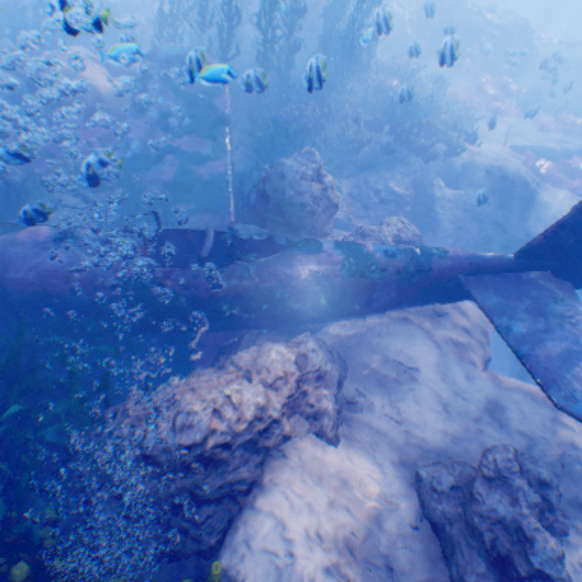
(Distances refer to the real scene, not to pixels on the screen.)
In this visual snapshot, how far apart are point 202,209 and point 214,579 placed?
6160 millimetres

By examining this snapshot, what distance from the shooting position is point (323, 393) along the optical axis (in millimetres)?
6128

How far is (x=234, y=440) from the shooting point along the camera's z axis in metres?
5.43

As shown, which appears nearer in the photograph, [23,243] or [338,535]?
[338,535]

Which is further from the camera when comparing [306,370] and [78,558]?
[306,370]

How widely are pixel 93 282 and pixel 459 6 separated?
27.9 metres

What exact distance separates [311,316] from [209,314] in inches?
57.0

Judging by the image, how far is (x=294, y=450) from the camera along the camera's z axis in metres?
5.71

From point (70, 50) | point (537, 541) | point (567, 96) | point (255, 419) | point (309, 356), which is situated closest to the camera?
point (537, 541)

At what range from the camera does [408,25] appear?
24.8 metres

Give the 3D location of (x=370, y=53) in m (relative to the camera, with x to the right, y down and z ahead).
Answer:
(2.99, -8.83, 16.93)

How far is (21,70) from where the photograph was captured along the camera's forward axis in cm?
1372

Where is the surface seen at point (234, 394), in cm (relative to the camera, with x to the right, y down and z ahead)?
(-55, 106, 540)

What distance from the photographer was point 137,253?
697 cm

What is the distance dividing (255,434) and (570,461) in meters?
4.02

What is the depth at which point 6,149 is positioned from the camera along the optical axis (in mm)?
6066

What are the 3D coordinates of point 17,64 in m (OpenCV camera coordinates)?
(-7.19, -6.13, 13.59)

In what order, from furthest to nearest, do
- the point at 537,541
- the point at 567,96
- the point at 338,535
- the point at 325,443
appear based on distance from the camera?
the point at 567,96 → the point at 325,443 → the point at 338,535 → the point at 537,541

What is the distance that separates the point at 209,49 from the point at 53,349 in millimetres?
10851

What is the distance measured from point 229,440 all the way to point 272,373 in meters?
0.91

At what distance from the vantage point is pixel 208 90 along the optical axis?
1085 centimetres

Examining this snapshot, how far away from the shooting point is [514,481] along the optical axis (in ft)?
16.2

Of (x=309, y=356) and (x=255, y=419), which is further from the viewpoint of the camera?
(x=309, y=356)
